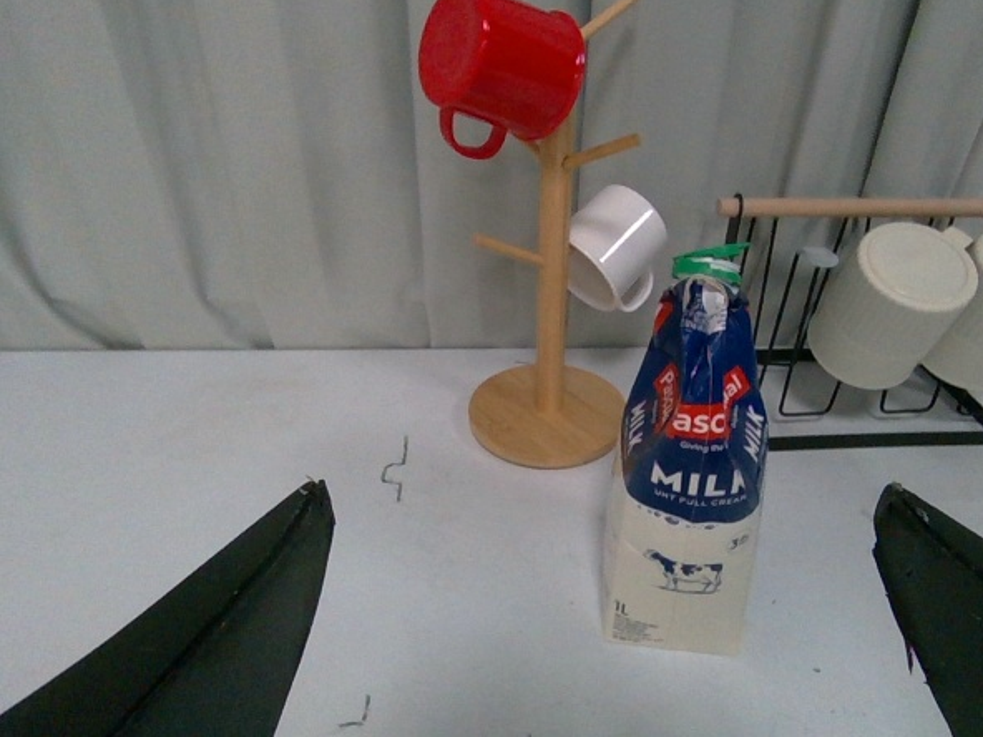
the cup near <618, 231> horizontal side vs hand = right
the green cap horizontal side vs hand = right
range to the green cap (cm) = 29.3
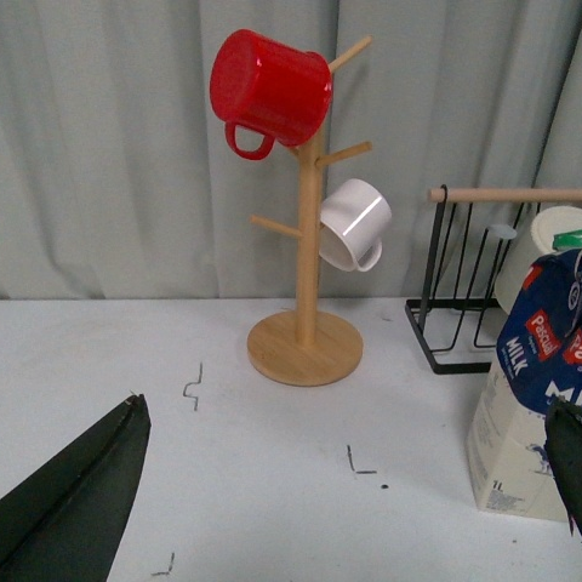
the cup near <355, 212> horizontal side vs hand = right
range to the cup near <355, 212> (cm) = 47.2
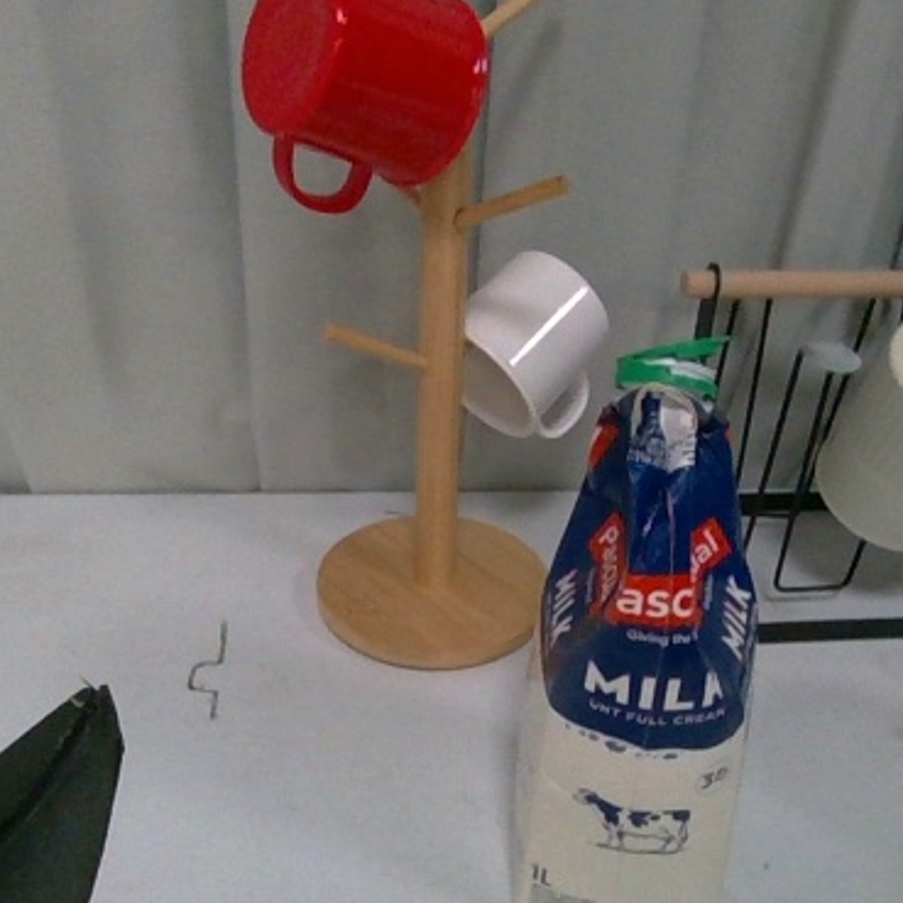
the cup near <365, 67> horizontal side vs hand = left
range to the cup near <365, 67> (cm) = 34.4
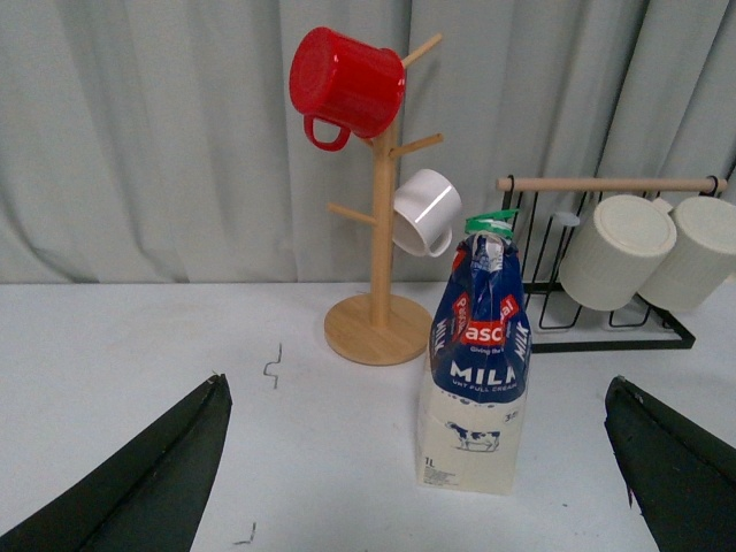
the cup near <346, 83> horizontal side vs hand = left
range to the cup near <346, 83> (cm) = 34.3
